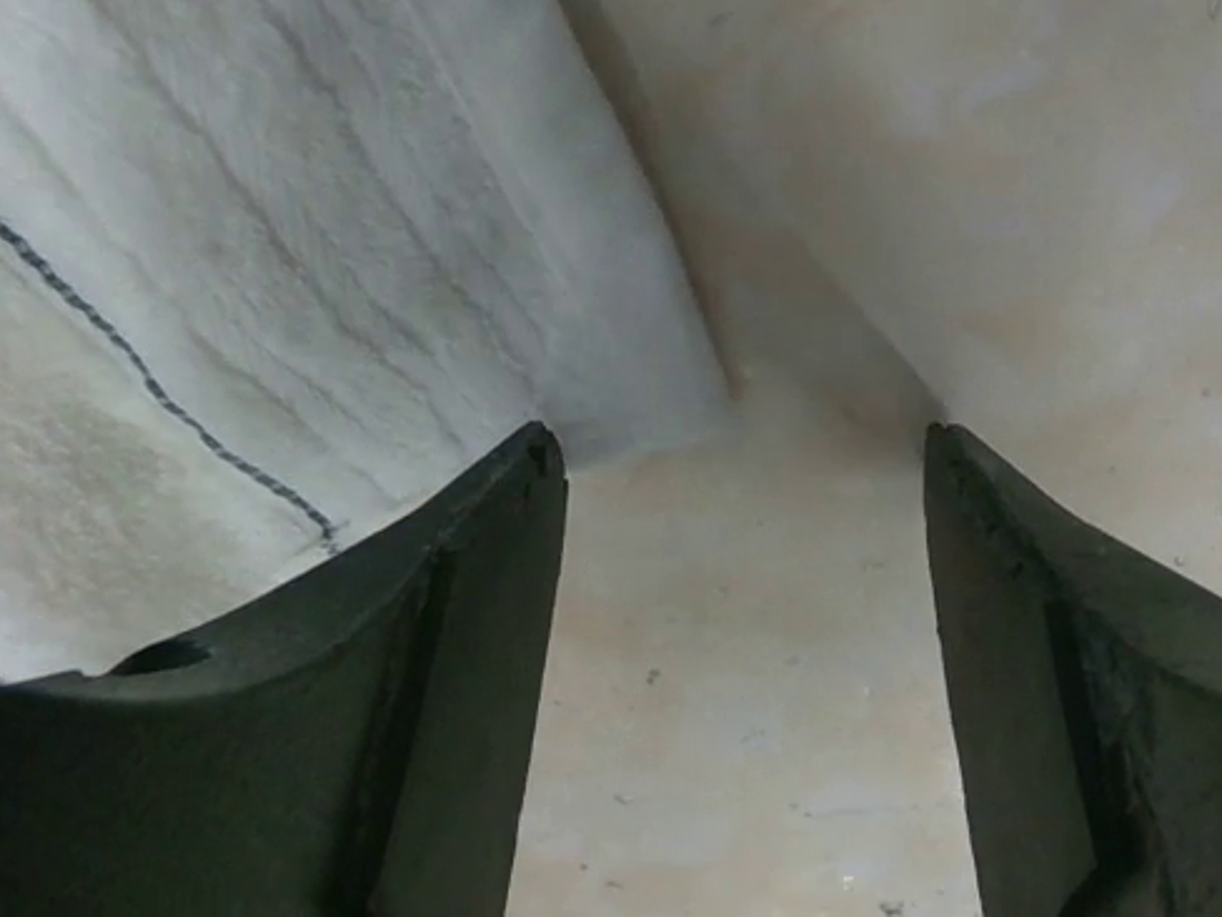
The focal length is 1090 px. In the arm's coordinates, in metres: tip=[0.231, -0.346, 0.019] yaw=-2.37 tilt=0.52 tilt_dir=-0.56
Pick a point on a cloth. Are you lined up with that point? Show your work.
Cloth: pixel (166, 229)
Spot straight below the gripper: (747, 435)
Error right in the picture ≈ -0.082 m
Error up in the picture ≈ 0.029 m
Picture right, in the arm's axes = (cos(yaw), sin(yaw)) = (cos(-2.37), sin(-2.37)) = (-0.717, -0.697)
Picture up, in the arm's axes = (-sin(yaw), cos(yaw)) = (0.697, -0.717)
Move = error right × picture right + error up × picture up = -0.082 × (-0.717, -0.697) + 0.029 × (0.697, -0.717) = (0.079, 0.036) m
Target = tip + move = (0.231, -0.346) + (0.079, 0.036) = (0.310, -0.310) m
Length of the move = √(0.079² + 0.036²) = 0.087 m
Lined up (within 0.02 m)? 0.087 ≥ 0.02, so no
